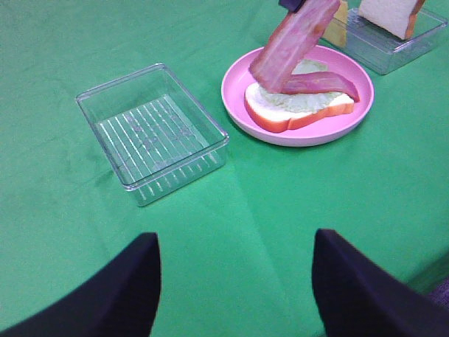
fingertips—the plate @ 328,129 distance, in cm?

The gap is 40.1 cm.

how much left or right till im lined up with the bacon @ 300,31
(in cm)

About 8.3 cm to the right.

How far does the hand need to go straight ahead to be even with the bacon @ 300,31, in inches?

13.9 in from the fingertips.

